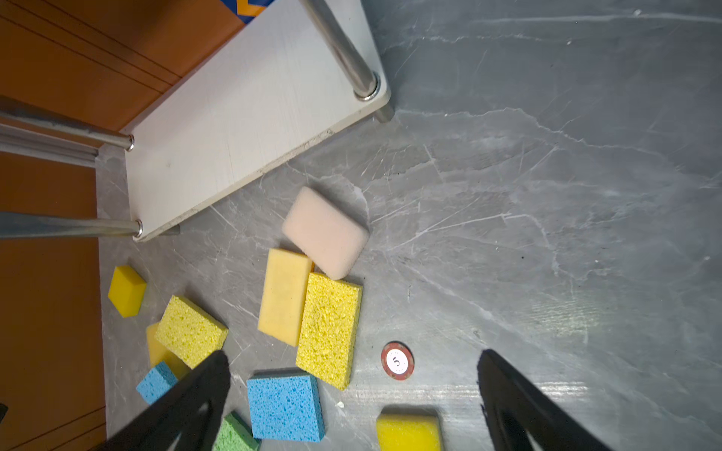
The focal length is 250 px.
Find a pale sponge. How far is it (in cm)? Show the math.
Location: (319, 229)
Edge pixels: (306, 254), (340, 210)
Span in pixels = sqrt((340 - 306)^2 + (254 - 210)^2) = 56 px
True span: about 7.2 cm
Depth = focal length * true span / span in pixels = 250 * 7.2 / 56 = 32.1 cm
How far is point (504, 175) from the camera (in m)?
0.27
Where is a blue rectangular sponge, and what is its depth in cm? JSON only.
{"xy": [284, 403], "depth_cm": 35.3}
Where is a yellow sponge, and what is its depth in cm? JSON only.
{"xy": [324, 356], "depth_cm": 33.0}
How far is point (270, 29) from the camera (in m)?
0.34
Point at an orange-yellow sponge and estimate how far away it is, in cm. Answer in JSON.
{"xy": [126, 292], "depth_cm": 52.5}
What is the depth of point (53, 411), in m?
0.56
